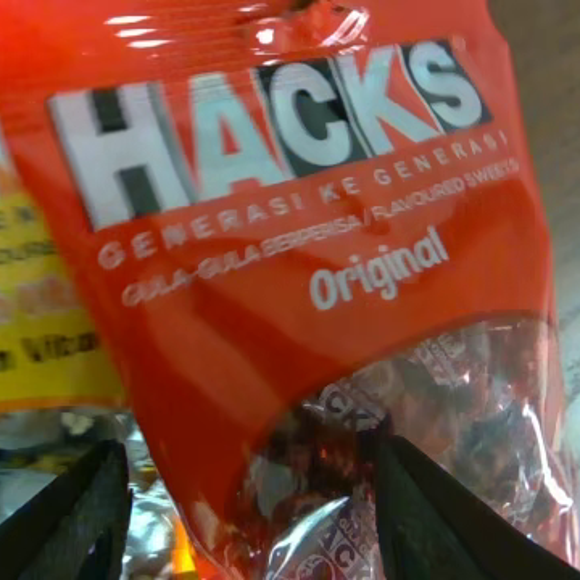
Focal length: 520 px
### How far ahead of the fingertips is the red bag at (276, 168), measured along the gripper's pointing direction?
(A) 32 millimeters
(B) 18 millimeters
(B) 18 millimeters

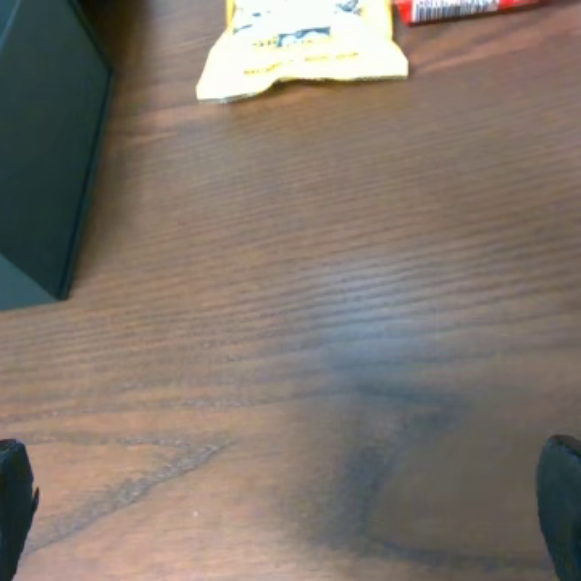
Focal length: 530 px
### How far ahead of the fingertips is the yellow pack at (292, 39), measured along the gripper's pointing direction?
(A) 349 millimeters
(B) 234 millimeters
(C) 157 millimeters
(B) 234 millimeters

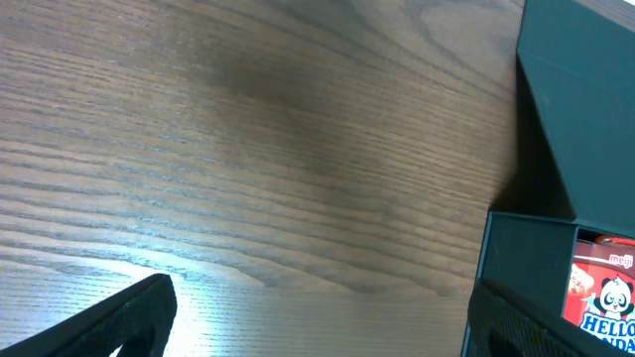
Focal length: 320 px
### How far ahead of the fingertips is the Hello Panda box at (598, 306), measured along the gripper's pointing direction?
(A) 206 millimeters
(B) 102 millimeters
(B) 102 millimeters

